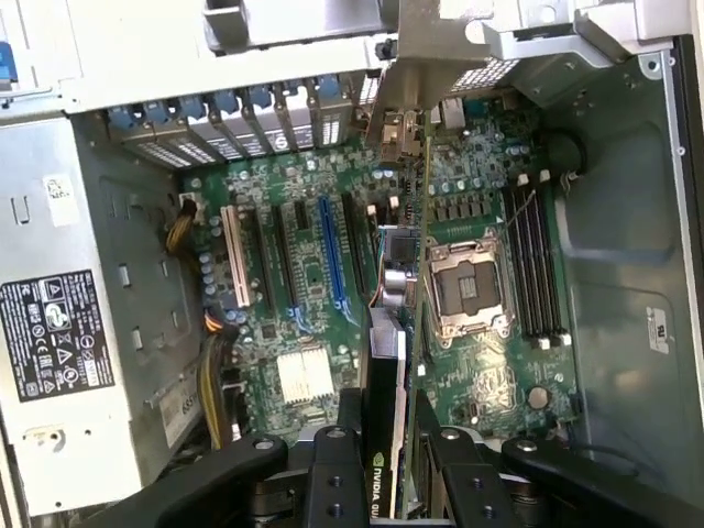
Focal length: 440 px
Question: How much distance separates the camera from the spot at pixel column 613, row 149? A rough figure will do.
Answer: ~0.31m

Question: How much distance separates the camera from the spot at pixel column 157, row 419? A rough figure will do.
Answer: ~0.27m

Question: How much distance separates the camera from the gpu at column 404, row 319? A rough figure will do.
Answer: ~0.15m

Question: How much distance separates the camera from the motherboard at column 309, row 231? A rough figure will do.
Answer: ~0.38m

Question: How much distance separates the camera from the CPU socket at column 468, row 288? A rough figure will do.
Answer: ~0.39m

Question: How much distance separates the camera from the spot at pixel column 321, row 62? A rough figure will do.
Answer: ~0.23m

